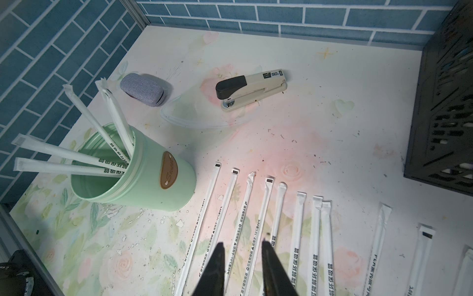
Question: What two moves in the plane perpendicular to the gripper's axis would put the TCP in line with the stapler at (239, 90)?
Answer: left 2 millimeters; up 41 millimeters

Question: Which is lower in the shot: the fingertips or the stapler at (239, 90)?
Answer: the fingertips

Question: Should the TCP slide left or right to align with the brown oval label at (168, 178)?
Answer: left

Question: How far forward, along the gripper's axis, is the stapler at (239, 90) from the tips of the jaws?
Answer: around 307 millimeters

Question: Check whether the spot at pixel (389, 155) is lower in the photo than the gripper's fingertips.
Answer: no

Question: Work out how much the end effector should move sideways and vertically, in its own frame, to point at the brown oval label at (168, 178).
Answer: left 116 millimeters; down 65 millimeters

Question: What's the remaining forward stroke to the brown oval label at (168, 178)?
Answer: around 160 millimeters

